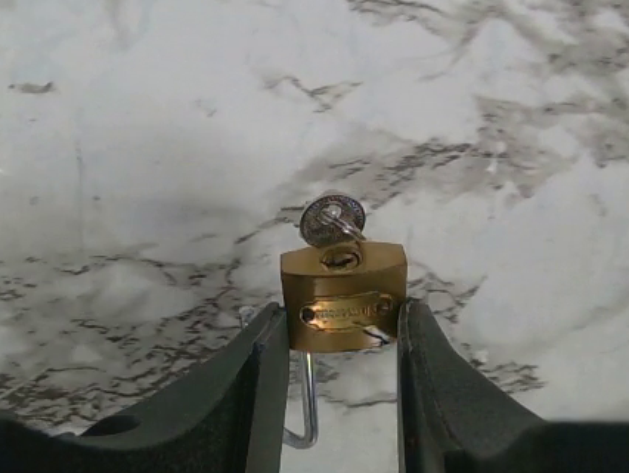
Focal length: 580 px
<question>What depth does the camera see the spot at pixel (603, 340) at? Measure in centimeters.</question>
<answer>25.3 cm</answer>
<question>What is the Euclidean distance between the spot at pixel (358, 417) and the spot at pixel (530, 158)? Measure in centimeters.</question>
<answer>18.5 cm</answer>
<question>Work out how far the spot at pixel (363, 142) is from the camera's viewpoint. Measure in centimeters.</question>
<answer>20.4 cm</answer>
